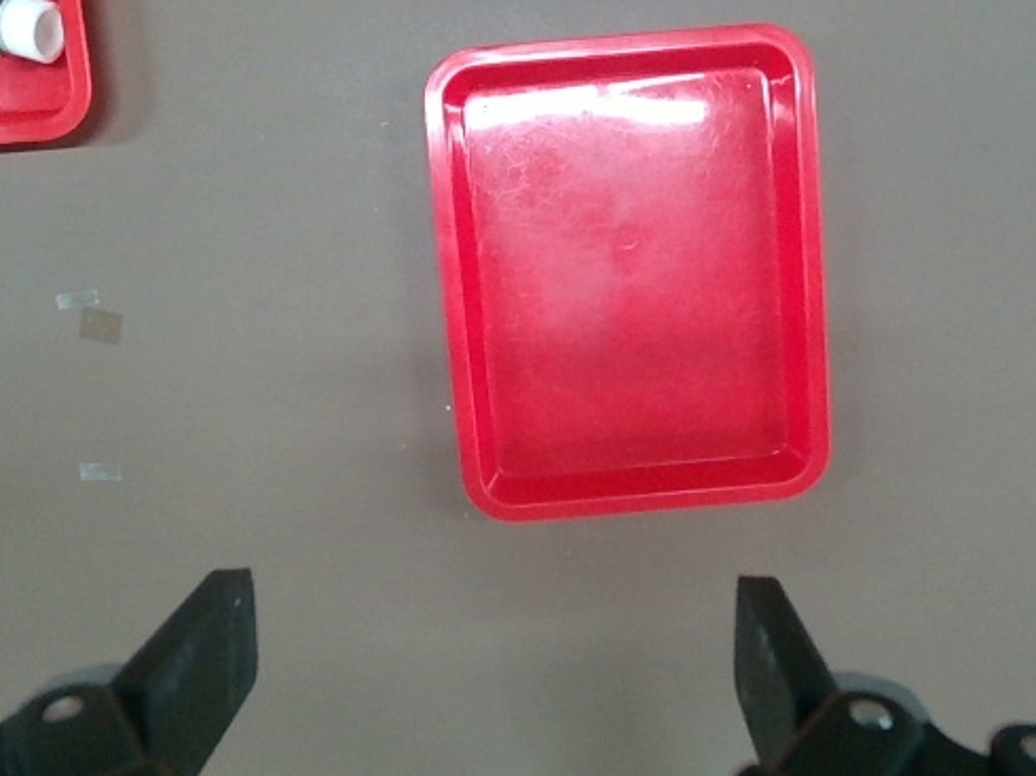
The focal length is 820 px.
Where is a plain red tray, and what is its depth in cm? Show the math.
Position in the image: (629, 180)
Edges: (615, 38), (654, 508)
Size in the image = √((654 − 615)² + (508 − 38)²) = 472 px
Actual size ≈ 32.8 cm
Distance = focal length × actual size / size in the image = 820 × 32.8 / 472 = 57.0 cm
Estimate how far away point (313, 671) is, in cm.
63.5
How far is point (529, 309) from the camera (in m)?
0.595
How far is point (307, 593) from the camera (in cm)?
62.6
